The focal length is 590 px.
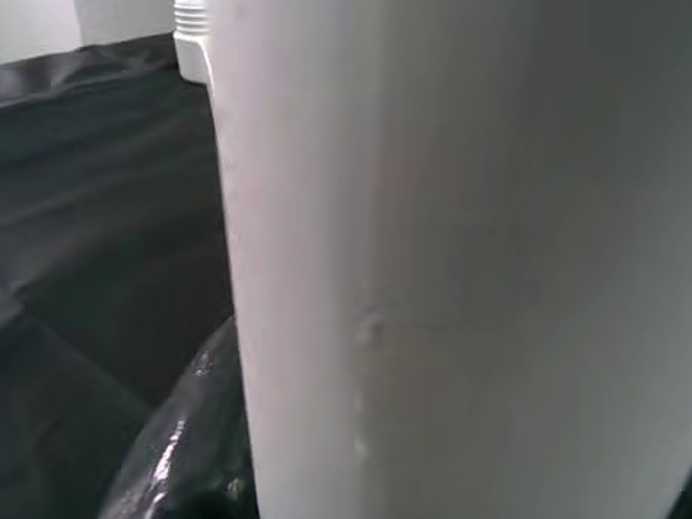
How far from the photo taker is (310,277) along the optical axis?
2.09 inches

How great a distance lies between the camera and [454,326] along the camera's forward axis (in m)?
0.052

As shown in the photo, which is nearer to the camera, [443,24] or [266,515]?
[443,24]

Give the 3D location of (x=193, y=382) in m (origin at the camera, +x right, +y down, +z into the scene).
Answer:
(-0.017, 0.014, 0.068)

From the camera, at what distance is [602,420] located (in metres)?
0.057

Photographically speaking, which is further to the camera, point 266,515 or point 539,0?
point 266,515

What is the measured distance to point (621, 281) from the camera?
50mm

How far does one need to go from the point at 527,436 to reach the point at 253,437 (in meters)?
0.028

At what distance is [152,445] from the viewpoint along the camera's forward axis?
0.205ft

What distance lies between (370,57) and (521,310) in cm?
2.5

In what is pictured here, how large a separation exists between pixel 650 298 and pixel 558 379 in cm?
1.1

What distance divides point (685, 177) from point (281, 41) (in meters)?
0.033

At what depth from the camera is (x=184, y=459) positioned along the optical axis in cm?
6.1

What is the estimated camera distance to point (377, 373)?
0.055 m

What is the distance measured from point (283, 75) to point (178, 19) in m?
0.492

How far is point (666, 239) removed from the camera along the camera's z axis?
1.89 inches

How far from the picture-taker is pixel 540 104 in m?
0.043

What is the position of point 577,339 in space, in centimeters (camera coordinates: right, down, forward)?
(2.1, 0.7, 5.2)

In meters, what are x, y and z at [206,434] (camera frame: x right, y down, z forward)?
(-0.015, 0.018, 0.062)

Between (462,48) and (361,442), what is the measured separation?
0.038 meters
